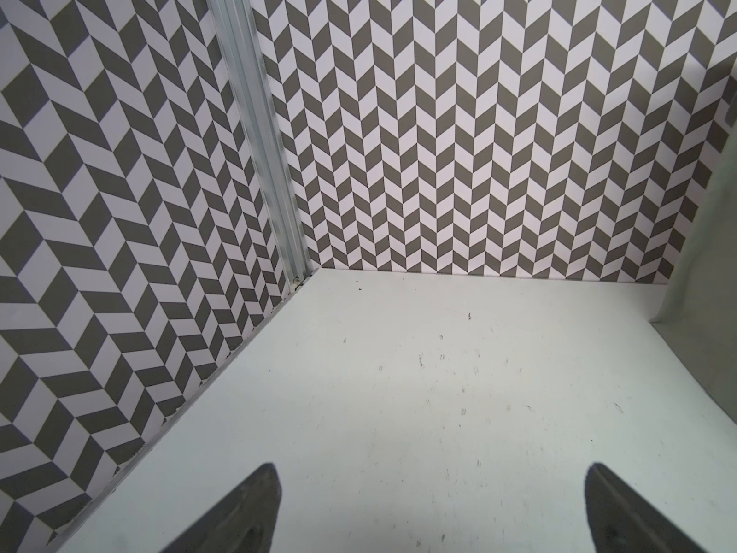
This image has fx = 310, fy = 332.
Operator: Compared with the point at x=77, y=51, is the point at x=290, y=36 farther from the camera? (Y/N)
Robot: Y
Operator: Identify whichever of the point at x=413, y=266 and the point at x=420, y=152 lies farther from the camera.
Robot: the point at x=413, y=266
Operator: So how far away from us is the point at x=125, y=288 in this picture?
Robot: about 31.5 centimetres
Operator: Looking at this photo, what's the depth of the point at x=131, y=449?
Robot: about 32.3 centimetres
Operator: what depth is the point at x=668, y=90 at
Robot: about 32.9 centimetres
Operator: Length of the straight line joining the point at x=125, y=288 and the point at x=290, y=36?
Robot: about 34.0 centimetres
